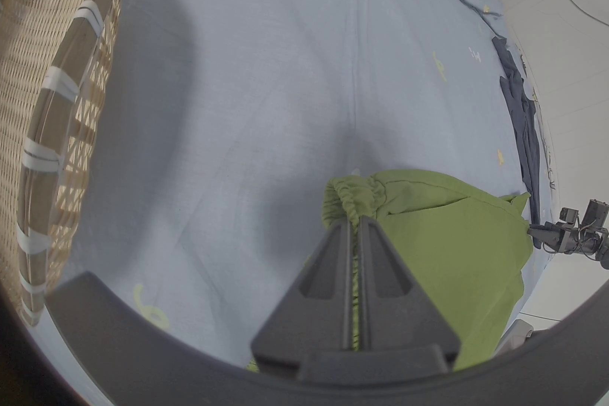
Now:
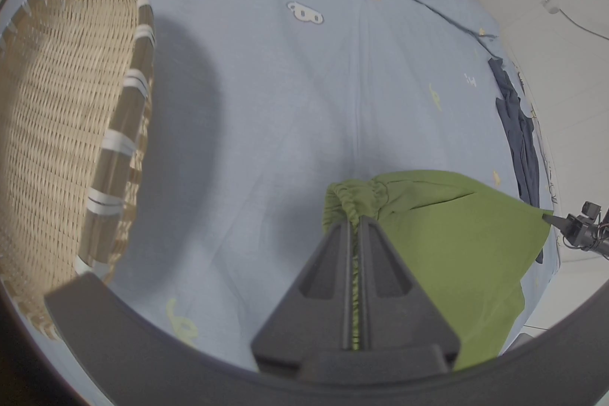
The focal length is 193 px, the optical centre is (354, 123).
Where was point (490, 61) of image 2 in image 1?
[494, 39]
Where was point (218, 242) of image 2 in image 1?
[186, 218]
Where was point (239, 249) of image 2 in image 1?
[211, 227]
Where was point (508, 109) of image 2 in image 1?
[511, 88]
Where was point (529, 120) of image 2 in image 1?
[531, 103]
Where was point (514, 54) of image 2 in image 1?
[517, 36]
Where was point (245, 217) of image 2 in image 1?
[217, 188]
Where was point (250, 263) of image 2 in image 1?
[224, 245]
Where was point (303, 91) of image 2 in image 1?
[292, 45]
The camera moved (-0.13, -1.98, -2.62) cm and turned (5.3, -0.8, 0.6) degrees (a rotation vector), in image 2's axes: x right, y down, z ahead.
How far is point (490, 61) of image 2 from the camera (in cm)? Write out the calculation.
Match in image 1: (494, 39)
Lens distortion: too large to triangulate
Depth ≈ 61.3 cm
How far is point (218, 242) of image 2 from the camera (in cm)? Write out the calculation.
Match in image 1: (186, 218)
Lens distortion: too large to triangulate
Depth ≈ 10.7 cm
